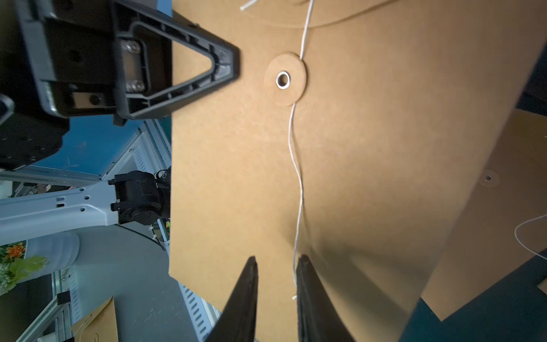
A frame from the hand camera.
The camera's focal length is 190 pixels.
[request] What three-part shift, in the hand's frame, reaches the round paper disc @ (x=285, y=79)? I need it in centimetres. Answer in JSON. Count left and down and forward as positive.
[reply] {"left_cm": -0.5, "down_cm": -7.9, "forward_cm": 3.9}
